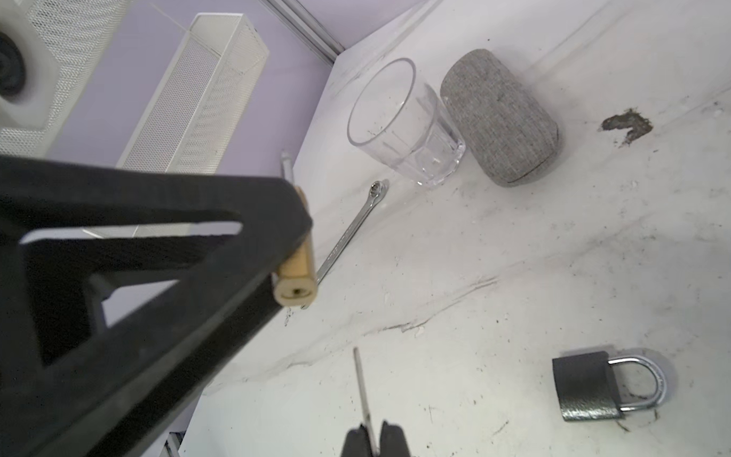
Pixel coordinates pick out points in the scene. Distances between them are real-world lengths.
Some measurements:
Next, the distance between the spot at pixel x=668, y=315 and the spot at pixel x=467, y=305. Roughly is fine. ~12 centimeters
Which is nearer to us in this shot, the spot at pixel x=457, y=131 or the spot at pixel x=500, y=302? the spot at pixel x=500, y=302
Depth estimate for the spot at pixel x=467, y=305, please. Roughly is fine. ~28 centimeters
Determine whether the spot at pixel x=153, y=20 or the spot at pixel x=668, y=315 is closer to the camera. the spot at pixel x=668, y=315
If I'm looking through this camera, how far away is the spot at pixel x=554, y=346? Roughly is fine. ~22 centimeters
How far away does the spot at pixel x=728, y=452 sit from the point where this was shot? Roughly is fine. ~15 centimeters
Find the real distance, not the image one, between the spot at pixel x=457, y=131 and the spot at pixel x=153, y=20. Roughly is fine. ~50 centimeters
